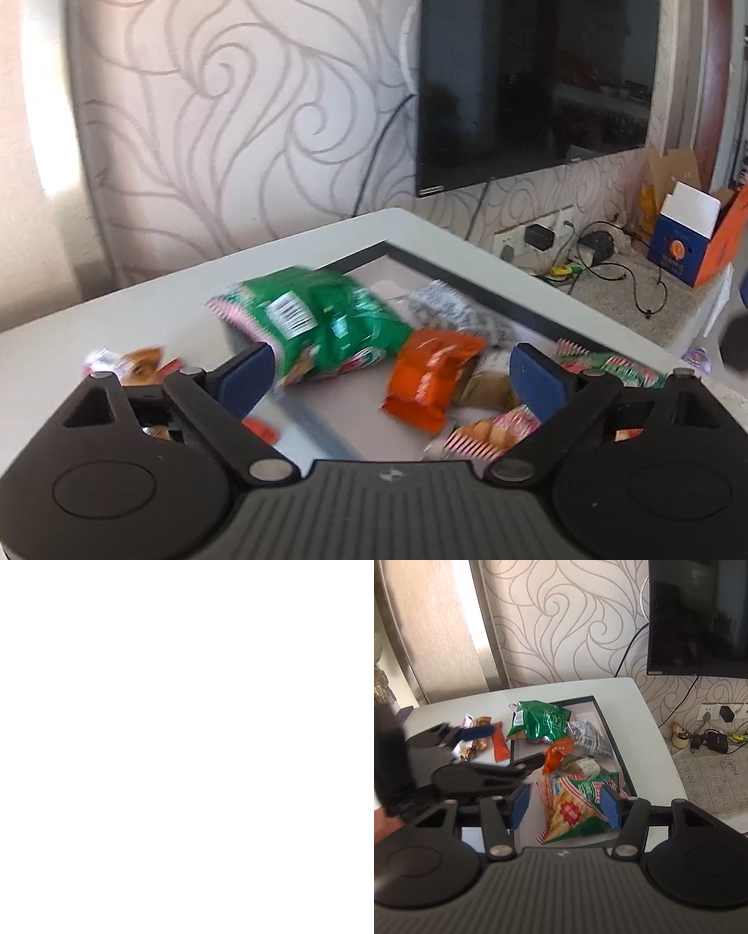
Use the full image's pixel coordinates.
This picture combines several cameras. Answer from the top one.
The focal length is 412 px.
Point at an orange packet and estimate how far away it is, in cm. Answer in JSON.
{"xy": [432, 381], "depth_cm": 22.7}
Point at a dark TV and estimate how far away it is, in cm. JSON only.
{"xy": [531, 59], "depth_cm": 64.5}
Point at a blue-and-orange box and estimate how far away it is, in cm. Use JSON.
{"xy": [689, 249], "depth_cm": 100.8}
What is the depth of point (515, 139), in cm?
70.7
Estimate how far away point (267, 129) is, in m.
0.531
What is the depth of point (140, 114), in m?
0.419
